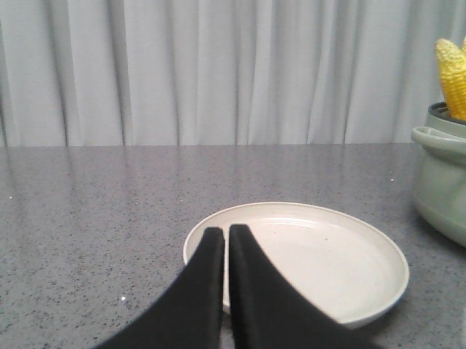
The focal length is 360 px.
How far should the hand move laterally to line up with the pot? right by 22.1 centimeters
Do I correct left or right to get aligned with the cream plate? right
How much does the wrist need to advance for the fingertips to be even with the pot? about 22.6 centimeters
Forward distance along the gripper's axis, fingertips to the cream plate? about 17.3 centimeters
